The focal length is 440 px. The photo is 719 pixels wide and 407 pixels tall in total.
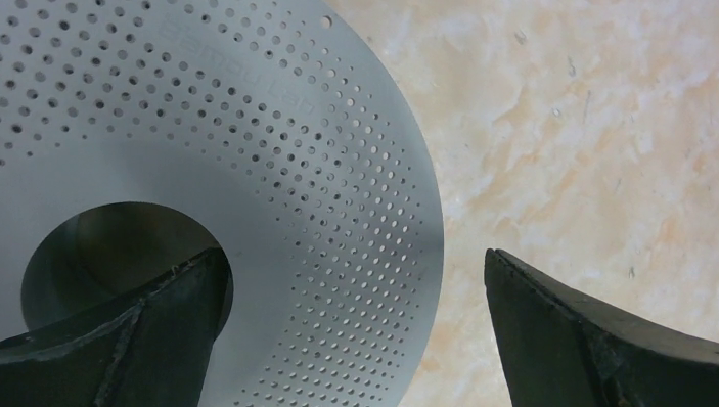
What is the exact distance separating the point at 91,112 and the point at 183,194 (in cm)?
3.0

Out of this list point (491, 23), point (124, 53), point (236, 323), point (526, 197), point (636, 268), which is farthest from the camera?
point (636, 268)

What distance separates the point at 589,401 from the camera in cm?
8.2

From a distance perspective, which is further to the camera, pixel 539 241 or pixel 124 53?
pixel 539 241

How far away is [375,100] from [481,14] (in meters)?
0.121

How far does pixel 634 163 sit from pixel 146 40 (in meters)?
0.277

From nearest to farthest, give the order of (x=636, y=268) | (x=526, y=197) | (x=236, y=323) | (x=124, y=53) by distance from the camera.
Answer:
(x=124, y=53)
(x=236, y=323)
(x=526, y=197)
(x=636, y=268)

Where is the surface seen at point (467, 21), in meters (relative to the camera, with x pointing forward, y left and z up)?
(0.215, -0.053, 0.089)

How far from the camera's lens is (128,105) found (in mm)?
109

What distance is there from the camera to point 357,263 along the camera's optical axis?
139mm

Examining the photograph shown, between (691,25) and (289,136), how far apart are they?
277 mm

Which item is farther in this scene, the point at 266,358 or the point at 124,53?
the point at 266,358

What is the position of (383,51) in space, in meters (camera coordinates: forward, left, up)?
(0.204, -0.011, 0.070)

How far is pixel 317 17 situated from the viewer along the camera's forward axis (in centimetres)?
11.9

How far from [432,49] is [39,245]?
176 mm

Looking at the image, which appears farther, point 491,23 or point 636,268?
point 636,268

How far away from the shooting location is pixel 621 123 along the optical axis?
262mm

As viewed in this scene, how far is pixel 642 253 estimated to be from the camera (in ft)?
0.955

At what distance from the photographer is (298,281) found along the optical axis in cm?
13.4

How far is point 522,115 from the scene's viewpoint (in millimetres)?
237

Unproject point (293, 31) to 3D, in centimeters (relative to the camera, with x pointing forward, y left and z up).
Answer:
(11.8, 1.8, 4.6)

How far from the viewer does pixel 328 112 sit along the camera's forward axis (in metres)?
0.126

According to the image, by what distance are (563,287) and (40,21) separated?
0.141m
